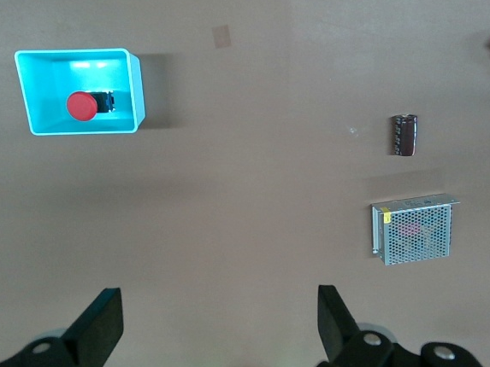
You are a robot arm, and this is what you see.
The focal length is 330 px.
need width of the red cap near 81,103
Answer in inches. about 1.4 inches
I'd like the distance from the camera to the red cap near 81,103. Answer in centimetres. about 41.8 centimetres
